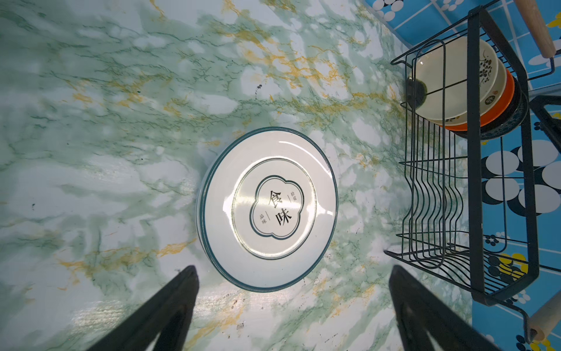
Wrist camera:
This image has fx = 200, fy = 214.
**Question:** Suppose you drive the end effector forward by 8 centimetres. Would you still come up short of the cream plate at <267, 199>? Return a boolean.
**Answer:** True

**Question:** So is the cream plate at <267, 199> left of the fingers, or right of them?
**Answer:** left

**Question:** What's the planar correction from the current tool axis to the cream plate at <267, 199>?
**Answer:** 2.7 centimetres left, 5.7 centimetres down

